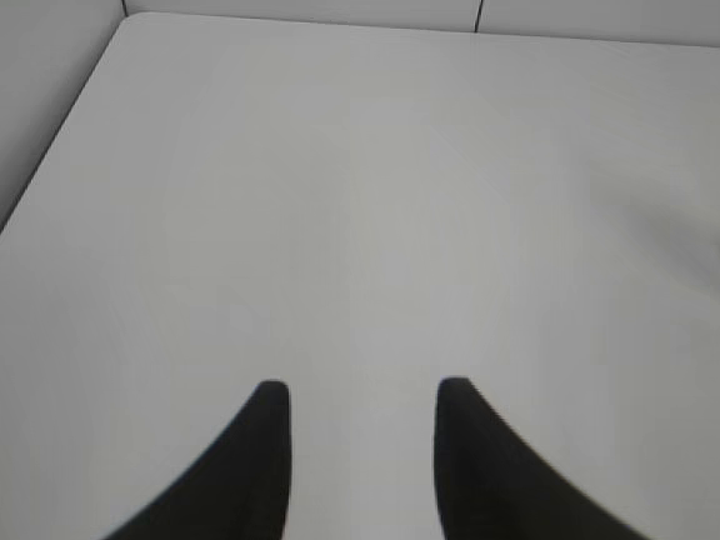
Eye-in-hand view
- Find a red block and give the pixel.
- Not in view.
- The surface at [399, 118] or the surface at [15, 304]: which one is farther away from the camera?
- The surface at [399, 118].
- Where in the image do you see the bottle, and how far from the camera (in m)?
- Bottle not found.
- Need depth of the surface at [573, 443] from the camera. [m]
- Roughly 0.375 m.
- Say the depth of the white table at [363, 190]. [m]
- Roughly 0.518 m.
